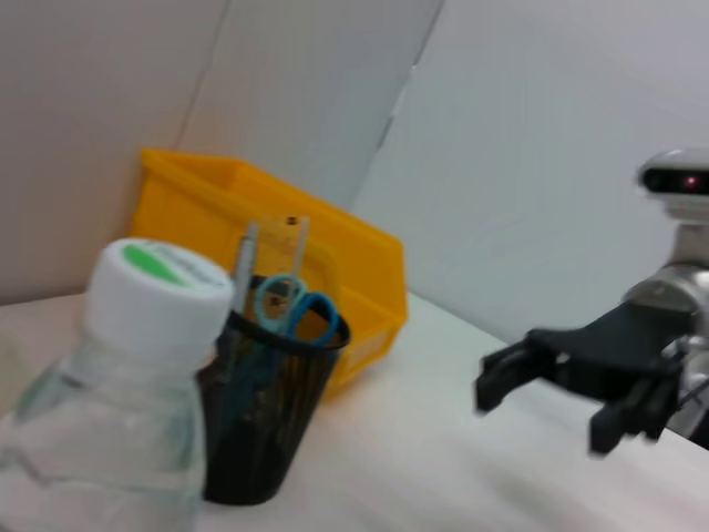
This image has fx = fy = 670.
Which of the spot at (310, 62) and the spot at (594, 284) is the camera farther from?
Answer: the spot at (594, 284)
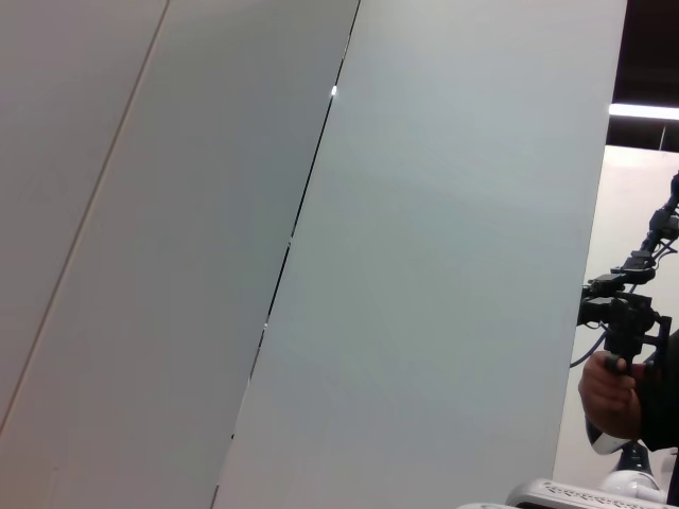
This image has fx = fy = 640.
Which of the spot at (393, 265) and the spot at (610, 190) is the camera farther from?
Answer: the spot at (610, 190)
